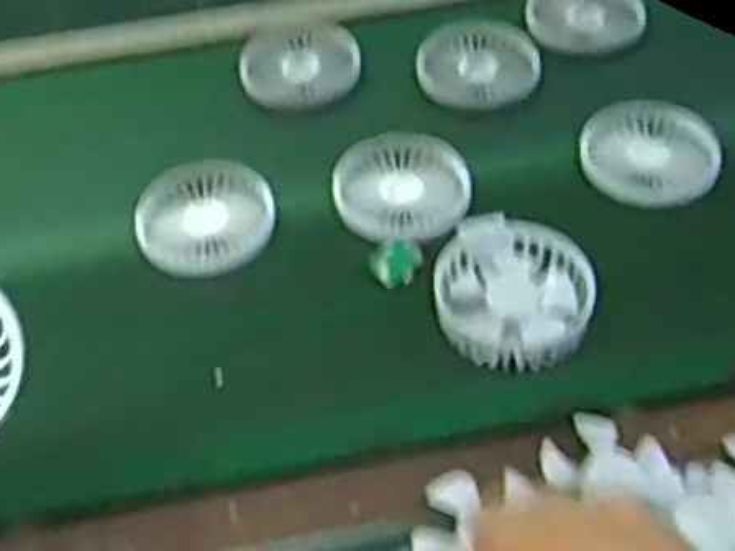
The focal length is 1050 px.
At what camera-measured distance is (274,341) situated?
2.043 feet

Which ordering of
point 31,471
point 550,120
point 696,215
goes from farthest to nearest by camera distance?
point 550,120, point 696,215, point 31,471

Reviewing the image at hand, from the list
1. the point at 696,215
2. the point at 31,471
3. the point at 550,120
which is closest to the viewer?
the point at 31,471

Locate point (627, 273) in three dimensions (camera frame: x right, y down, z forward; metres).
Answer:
(0.162, -0.002, 0.655)

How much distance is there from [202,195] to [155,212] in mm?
33

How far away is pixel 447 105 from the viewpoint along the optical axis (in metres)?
0.774

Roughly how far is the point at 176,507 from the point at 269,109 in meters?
0.336

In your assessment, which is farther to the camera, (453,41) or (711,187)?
(453,41)

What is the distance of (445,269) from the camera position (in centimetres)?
61.7

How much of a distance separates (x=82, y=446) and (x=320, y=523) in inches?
5.63

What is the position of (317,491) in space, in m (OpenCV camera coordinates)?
(-0.026, 0.112, 0.543)

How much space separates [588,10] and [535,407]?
39.1 cm

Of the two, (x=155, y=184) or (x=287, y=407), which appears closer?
(x=287, y=407)

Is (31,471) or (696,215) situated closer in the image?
(31,471)

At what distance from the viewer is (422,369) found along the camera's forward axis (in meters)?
0.602

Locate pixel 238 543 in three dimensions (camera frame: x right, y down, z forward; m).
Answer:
(-0.064, 0.133, 0.520)

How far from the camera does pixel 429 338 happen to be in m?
0.620

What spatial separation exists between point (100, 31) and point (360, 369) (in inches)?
15.72

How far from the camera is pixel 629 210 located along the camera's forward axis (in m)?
0.690

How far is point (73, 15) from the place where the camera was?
854mm

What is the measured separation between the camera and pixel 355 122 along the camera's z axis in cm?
76.9

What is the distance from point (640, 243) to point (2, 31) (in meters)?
0.533

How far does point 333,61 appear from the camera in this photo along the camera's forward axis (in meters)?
0.797
